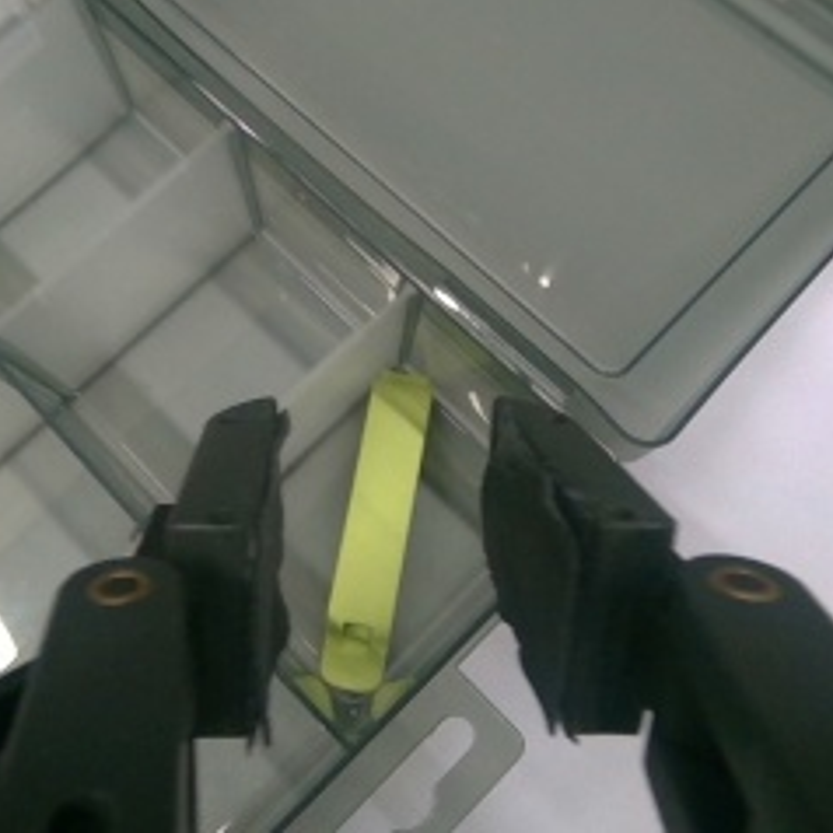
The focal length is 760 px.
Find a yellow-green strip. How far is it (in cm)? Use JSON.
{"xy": [383, 519], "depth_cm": 15.5}
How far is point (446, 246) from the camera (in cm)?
17.7
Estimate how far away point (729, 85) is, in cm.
18.5
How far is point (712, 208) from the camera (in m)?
0.177
